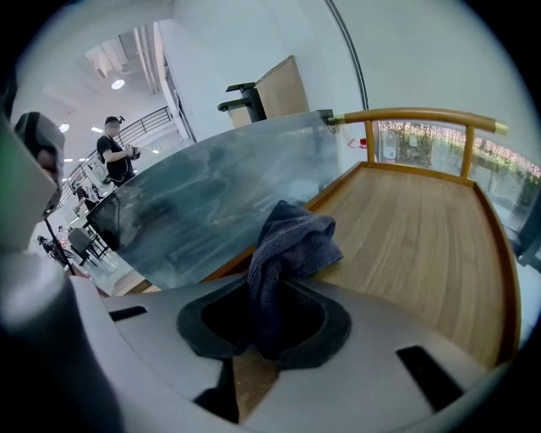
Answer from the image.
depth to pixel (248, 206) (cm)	21
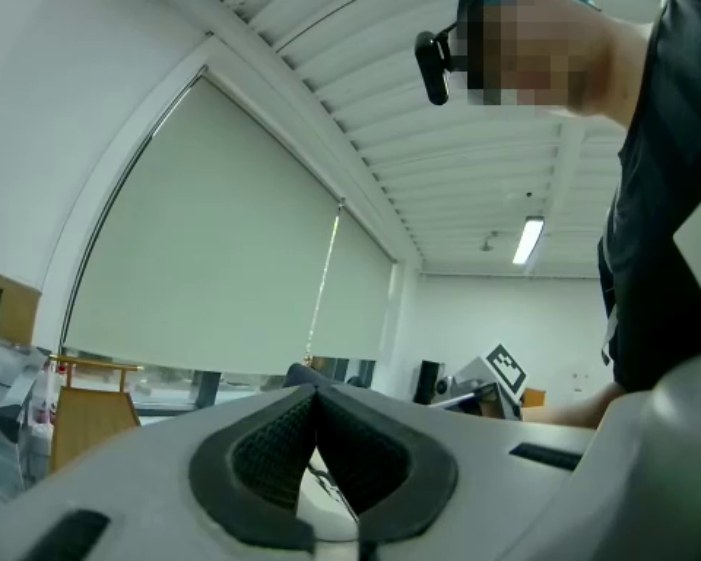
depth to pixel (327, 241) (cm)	223
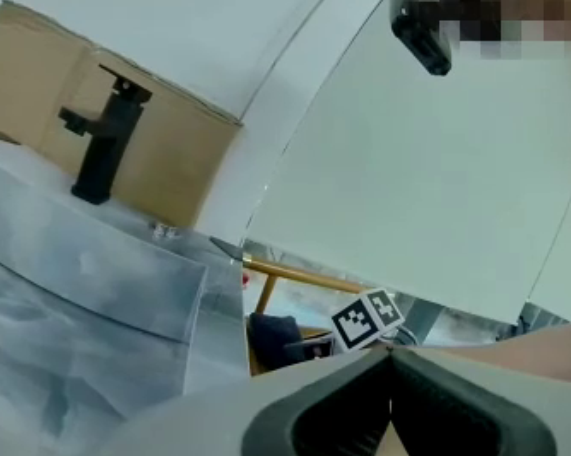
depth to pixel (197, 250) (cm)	41
